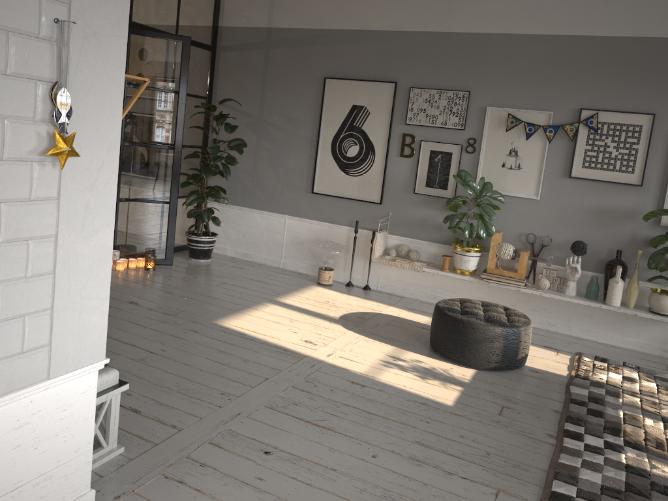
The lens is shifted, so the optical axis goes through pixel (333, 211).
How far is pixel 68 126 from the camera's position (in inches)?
71.4

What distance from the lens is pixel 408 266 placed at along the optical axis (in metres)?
5.50

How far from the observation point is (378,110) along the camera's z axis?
584cm

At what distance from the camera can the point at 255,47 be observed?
6466mm

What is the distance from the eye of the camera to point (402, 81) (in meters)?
5.74

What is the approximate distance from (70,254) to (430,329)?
11.5 ft

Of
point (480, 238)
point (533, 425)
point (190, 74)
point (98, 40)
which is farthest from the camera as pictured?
point (190, 74)

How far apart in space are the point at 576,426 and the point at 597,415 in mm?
279

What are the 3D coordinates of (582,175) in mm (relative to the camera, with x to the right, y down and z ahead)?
(2173, -309, 5052)

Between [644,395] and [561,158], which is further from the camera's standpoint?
[561,158]

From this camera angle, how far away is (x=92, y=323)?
79.9 inches

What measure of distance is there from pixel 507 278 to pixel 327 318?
1.65 metres

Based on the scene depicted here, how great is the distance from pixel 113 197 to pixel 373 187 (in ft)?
13.4

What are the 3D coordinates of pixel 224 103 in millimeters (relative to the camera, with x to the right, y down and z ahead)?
(-1276, -1250, 6700)

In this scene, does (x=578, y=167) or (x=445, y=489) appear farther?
(x=578, y=167)

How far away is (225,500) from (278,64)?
16.1 ft

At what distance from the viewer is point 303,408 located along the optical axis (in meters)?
3.19

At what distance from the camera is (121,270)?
551 cm

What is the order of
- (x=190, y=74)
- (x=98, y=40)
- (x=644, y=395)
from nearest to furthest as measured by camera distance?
(x=98, y=40)
(x=644, y=395)
(x=190, y=74)

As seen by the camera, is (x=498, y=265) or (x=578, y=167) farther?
(x=498, y=265)

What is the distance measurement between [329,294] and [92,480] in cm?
338

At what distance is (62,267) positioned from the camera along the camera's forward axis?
188cm

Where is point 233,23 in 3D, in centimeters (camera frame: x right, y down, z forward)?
(-114, -213, 657)
